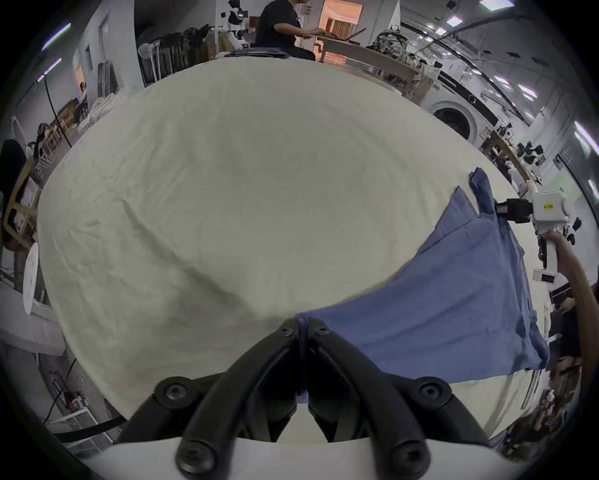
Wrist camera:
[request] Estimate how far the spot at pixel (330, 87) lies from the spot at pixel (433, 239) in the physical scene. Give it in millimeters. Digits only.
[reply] 436
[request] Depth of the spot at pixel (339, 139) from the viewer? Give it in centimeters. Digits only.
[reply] 22.9
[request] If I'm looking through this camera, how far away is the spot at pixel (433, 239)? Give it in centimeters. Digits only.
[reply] 18.6
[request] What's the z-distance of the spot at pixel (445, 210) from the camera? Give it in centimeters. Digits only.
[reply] 21.3
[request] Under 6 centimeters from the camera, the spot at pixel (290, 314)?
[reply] no
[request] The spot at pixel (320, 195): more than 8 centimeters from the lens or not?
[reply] yes
